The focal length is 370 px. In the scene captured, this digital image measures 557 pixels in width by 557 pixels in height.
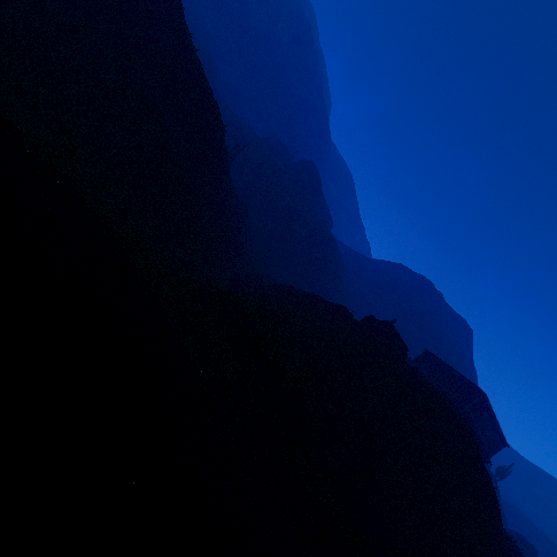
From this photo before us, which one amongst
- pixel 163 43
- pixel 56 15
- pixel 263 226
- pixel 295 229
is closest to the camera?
pixel 56 15

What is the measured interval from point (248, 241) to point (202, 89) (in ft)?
63.6

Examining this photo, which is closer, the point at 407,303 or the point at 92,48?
the point at 92,48

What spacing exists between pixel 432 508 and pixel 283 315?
12.8 meters

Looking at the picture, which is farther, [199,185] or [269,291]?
[269,291]

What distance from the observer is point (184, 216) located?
25.9 metres

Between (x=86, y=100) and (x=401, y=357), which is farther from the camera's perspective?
(x=401, y=357)

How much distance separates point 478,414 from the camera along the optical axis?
38707 millimetres

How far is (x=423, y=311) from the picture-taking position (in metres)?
80.3

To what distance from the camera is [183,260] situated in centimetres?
2271

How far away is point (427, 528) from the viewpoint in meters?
18.6

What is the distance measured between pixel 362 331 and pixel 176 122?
20.0m

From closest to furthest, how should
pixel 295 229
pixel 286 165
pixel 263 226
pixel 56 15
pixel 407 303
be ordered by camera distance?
pixel 56 15, pixel 263 226, pixel 295 229, pixel 286 165, pixel 407 303

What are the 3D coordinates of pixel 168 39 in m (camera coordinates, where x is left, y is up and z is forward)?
(8.63, 18.58, 28.01)

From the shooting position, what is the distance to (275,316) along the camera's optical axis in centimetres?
2288

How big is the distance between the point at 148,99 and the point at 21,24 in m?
7.50

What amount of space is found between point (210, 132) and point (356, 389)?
70.1 feet

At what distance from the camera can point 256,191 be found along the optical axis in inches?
2277

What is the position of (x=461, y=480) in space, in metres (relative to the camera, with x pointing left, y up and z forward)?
(-9.86, -11.03, 21.05)

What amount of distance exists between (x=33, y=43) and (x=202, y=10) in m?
74.7

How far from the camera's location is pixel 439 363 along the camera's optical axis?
4258cm

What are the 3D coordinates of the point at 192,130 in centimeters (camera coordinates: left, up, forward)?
(627, 1070, 2611)

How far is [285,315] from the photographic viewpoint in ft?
80.4
